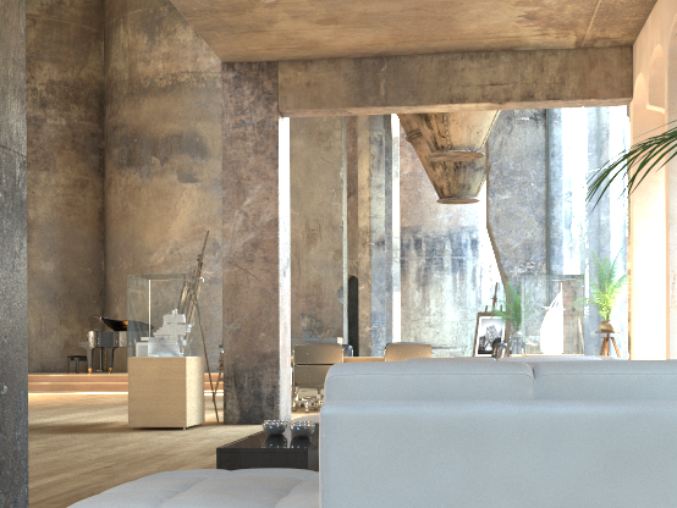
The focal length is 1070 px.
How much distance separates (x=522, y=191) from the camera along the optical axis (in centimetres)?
1760

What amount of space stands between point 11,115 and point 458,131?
37.5 feet

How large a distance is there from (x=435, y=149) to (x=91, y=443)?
846 cm

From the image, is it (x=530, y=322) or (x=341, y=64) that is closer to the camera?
(x=341, y=64)

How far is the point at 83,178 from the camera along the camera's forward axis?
27029mm

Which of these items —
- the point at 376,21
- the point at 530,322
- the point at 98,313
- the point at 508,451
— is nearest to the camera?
the point at 508,451

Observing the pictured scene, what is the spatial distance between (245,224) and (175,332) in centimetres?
1329

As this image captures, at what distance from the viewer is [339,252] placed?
723 inches

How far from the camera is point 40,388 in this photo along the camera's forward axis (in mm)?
22881

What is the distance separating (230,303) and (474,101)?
130 inches

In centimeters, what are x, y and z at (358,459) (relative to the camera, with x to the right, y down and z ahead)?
(5, 49, 254)

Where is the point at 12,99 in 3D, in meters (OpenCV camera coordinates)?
(-1.43, -0.67, 4.77)

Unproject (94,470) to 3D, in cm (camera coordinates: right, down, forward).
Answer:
(-157, 139, 678)

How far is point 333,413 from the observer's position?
101 inches

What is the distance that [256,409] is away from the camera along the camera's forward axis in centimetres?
1128

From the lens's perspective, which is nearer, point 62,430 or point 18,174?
point 18,174

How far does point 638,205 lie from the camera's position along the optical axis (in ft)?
36.3

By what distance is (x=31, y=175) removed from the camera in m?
26.3

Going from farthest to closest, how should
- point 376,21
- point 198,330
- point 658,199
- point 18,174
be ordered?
point 198,330 > point 658,199 > point 376,21 > point 18,174

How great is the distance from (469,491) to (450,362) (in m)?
0.36

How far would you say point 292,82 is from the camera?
11.6 m

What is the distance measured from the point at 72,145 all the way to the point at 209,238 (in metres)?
4.49
